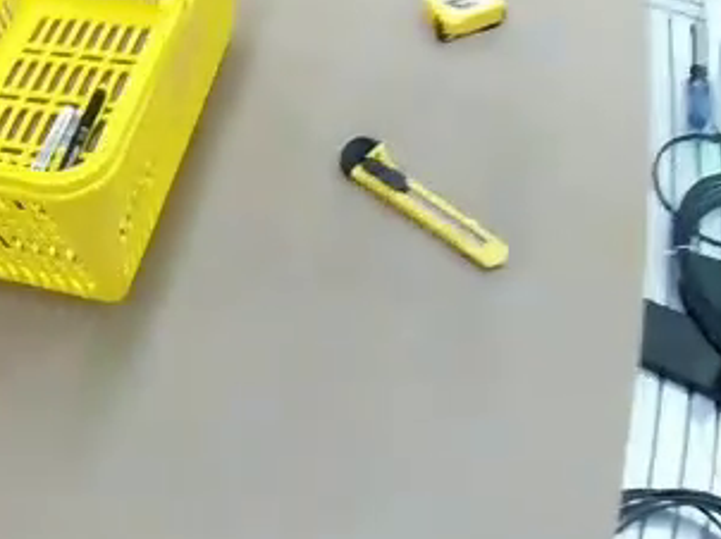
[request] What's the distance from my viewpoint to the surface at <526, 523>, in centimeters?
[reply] 51.5 centimeters
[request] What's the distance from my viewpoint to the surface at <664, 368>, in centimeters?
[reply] 72.7 centimeters
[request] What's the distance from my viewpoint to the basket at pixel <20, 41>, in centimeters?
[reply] 68.7 centimeters
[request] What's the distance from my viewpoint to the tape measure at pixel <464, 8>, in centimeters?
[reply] 71.2 centimeters
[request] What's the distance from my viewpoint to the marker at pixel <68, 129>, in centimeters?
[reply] 63.7 centimeters
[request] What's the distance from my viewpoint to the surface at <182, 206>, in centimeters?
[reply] 61.5 centimeters
